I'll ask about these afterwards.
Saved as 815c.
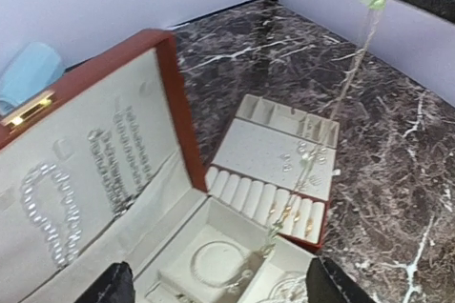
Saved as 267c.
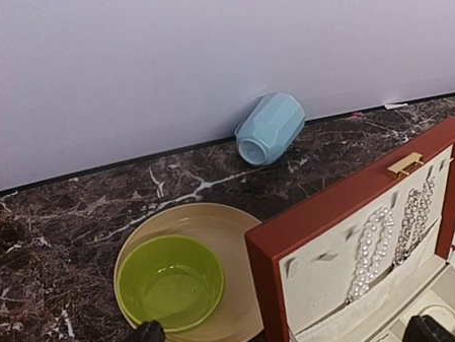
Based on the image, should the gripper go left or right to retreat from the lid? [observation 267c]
left
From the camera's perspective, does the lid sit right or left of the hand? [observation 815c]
left
